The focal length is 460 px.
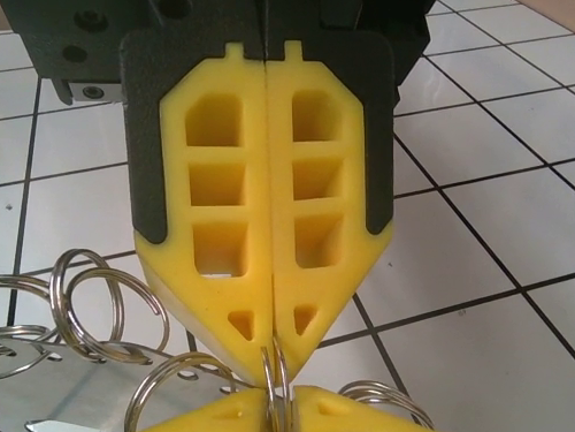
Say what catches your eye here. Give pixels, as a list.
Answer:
- keyring (117,354)

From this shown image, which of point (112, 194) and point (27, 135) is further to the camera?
point (27, 135)

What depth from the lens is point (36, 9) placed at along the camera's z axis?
9.5cm

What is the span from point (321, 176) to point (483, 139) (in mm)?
344

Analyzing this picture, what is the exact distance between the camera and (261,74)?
0.088 meters

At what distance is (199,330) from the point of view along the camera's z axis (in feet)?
0.294

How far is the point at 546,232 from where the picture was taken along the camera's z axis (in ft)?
1.041

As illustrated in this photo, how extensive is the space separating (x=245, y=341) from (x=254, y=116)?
0.141 ft

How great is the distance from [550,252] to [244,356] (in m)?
0.283

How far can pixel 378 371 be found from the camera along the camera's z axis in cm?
23.9

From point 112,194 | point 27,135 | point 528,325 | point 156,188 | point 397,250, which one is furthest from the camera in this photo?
point 27,135

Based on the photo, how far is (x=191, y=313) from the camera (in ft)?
0.278

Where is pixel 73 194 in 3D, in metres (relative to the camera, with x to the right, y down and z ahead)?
(-0.161, -0.016, 0.336)

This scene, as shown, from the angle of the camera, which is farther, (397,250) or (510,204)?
(510,204)

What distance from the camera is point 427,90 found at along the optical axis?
455 mm

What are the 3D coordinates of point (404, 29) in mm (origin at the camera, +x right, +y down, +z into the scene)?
(32, -52, 130)

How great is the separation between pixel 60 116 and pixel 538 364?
0.418 metres

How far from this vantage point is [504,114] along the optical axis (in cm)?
42.6
